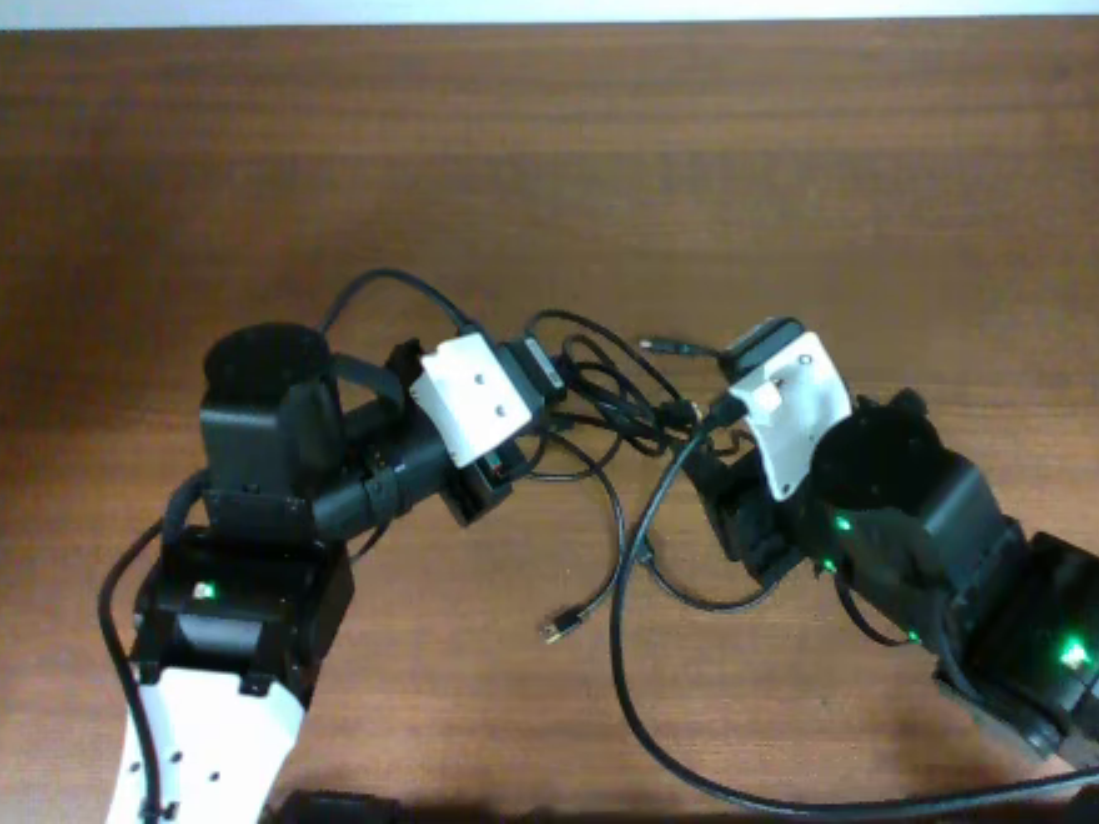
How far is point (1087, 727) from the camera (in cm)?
44.8
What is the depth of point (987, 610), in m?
0.49
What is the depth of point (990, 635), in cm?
50.2
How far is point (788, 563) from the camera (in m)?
0.61
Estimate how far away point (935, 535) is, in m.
0.45
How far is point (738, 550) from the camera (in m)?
0.62
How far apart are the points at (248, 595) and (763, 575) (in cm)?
25.4
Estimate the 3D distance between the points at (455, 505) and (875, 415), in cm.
27.3
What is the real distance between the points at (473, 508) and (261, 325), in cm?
15.6
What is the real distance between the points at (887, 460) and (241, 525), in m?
0.31
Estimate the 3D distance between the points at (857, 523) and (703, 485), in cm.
13.3
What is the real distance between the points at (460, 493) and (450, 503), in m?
0.02
